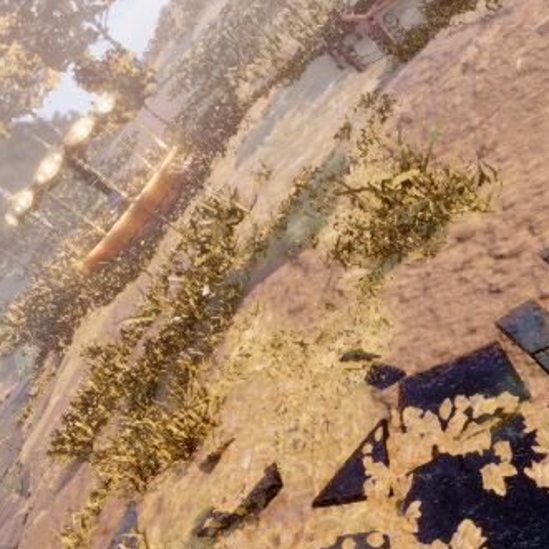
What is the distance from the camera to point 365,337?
6.08 m

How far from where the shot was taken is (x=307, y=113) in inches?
609

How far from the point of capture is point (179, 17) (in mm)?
64183

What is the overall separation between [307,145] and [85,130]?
1432 centimetres

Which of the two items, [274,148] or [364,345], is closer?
[364,345]

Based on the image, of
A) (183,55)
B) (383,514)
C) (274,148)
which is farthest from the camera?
(183,55)

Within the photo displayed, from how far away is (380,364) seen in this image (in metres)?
5.42

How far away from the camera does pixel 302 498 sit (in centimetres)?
512

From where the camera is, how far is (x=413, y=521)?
12.5 ft

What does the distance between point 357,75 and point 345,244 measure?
25.4 feet

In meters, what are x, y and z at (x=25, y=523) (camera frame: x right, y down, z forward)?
(-5.27, 5.34, 11.69)

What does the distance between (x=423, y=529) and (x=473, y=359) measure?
144 centimetres

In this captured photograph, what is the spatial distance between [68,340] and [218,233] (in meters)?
12.3

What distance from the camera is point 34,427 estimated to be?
19.0 meters

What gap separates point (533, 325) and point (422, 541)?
6.11ft

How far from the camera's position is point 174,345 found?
35.0 ft

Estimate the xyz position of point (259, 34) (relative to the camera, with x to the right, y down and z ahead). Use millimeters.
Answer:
(-803, -15544, 35051)

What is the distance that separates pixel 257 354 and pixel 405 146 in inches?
141

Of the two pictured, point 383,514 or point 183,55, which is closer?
point 383,514

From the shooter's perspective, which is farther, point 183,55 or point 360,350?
point 183,55

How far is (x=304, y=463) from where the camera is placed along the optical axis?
5.25 metres

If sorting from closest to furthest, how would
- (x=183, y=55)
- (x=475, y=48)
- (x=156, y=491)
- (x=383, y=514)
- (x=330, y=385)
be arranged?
1. (x=383, y=514)
2. (x=330, y=385)
3. (x=156, y=491)
4. (x=475, y=48)
5. (x=183, y=55)

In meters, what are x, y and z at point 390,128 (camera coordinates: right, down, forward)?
(2.04, -2.52, 9.11)
